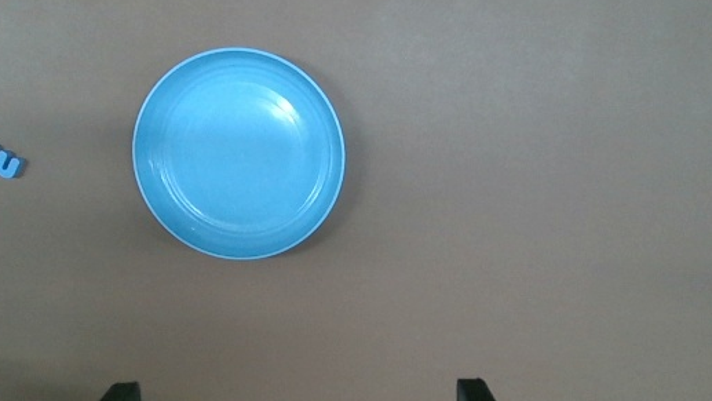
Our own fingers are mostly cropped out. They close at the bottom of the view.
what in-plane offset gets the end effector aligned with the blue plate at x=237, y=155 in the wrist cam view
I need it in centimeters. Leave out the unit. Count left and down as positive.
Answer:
8.1, -5.6
